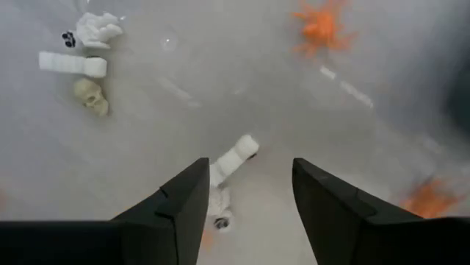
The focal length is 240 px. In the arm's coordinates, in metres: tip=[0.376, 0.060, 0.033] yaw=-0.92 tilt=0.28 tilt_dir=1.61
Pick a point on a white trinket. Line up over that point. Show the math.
White trinket: pixel (234, 157)
Going straight down, the gripper lands at: (264, 150)
Error right in the picture ≈ -0.019 m
Error up in the picture ≈ -0.005 m
Picture right, in the arm's axes = (cos(yaw), sin(yaw)) = (cos(-0.92), sin(-0.92)) = (0.606, -0.796)
Picture up, in the arm's axes = (-sin(yaw), cos(yaw)) = (0.796, 0.606)
Move = error right × picture right + error up × picture up = -0.019 × (0.606, -0.796) + (-0.005) × (0.796, 0.606) = (-0.015, 0.012) m
Goal = tip + move = (0.376, 0.060) + (-0.015, 0.012) = (0.361, 0.072) m
Distance to move = √((-0.015)² + 0.012²) = 0.019 m
Lined up before the move (within 0.02 m)? 0.019 < 0.02, so yes
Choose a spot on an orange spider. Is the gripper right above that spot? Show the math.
Orange spider: pixel (322, 26)
Going straight down, the gripper lands at: (264, 150)
Error right in the picture ≈ 0.028 m
Error up in the picture ≈ 0.070 m
Picture right, in the arm's axes = (cos(yaw), sin(yaw)) = (cos(-0.92), sin(-0.92)) = (0.606, -0.796)
Picture up, in the arm's axes = (-sin(yaw), cos(yaw)) = (0.796, 0.606)
Move = error right × picture right + error up × picture up = 0.028 × (0.606, -0.796) + 0.070 × (0.796, 0.606) = (0.073, 0.020) m
Goal = tip + move = (0.376, 0.060) + (0.073, 0.020) = (0.449, 0.080) m
Distance to move = √(0.073² + 0.020²) = 0.076 m
Lined up (within 0.02 m)? 0.076 ≥ 0.02, so no
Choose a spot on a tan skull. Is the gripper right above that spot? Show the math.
Tan skull: pixel (92, 96)
Going straight down, the gripper lands at: (264, 150)
Error right in the picture ≈ -0.104 m
Error up in the picture ≈ 0.032 m
Picture right, in the arm's axes = (cos(yaw), sin(yaw)) = (cos(-0.92), sin(-0.92)) = (0.606, -0.796)
Picture up, in the arm's axes = (-sin(yaw), cos(yaw)) = (0.796, 0.606)
Move = error right × picture right + error up × picture up = -0.104 × (0.606, -0.796) + 0.032 × (0.796, 0.606) = (-0.038, 0.102) m
Goal = tip + move = (0.376, 0.060) + (-0.038, 0.102) = (0.338, 0.162) m
Distance to move = √((-0.038)² + 0.102²) = 0.109 m
Lined up (within 0.02 m)? 0.109 ≥ 0.02, so no
